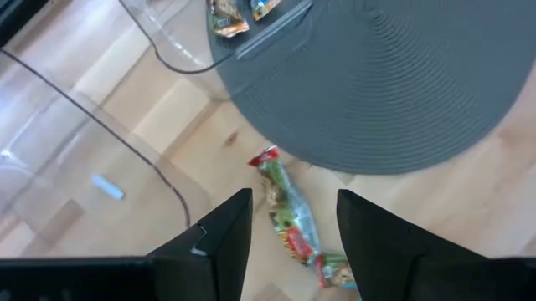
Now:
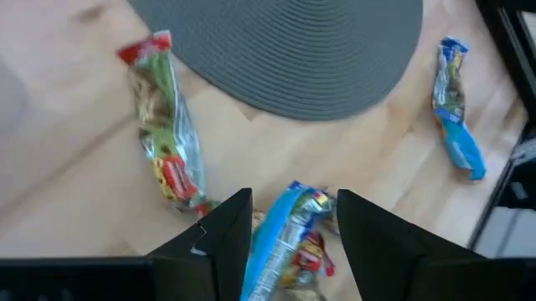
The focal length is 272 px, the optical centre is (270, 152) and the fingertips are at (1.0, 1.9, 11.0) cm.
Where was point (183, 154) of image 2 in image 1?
[299, 224]
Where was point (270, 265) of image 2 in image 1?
out of view
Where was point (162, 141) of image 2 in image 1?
[284, 218]
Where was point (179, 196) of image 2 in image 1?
[300, 257]
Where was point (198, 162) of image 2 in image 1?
[311, 227]
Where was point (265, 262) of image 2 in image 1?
out of view
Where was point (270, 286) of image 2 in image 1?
out of view
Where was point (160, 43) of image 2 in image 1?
[272, 154]
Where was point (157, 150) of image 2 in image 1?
[282, 224]
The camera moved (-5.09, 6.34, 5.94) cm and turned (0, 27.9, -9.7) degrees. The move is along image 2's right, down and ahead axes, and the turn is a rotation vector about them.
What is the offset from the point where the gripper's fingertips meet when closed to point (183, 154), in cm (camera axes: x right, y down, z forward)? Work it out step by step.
Same point in image 1: (299, 224)
Lens distortion: small
With the camera's turn undone = (299, 224) rotated by (0, -27.9, 9.7) degrees = (147, 222)
Disparity in y = 222 - 154 = 68 px
Pixels from centre = 222 - 152 = 70 px
Depth = (focal length · move down - pixels from centre · move ahead) / disparity = (272 · 6.34 - 70 · 5.94) / 68 = (1724.48 - 415.8) / 68 = 1308.68 / 68 = 19.2 cm
Right of the camera = (x - centre x) · depth / focal length = (183 - 270) · 19.2 / 272 = -6.1 cm
Down from the camera = (y - centre y) · depth / focal length = (154 - 152) · 19.2 / 272 = 0.1 cm
Offset = (right, down, depth) - fingertips = (-6.1, 0.1, 19.2) - (1.0, 1.9, 11.0) = (-7.1, -1.8, 8.2) cm
Would the fingertips close on that exact spot? no
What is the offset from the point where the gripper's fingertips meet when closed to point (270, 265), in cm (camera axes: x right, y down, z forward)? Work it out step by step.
Same point in image 1: out of view, so can't triangulate
Depth ≈ 19.0 cm
Right of the camera = (x - centre x) · depth / focal length = (270 - 270) · 19.0 / 272 = 0.0 cm
Down from the camera = (y - centre y) · depth / focal length = (265 - 152) · 19.0 / 272 = 7.9 cm
Offset = (right, down, depth) - fingertips = (0.0, 7.9, 19.0) - (1.0, 1.9, 11.0) = (-1.0, 6.0, 8.0) cm
Would the fingertips close on that exact spot? no
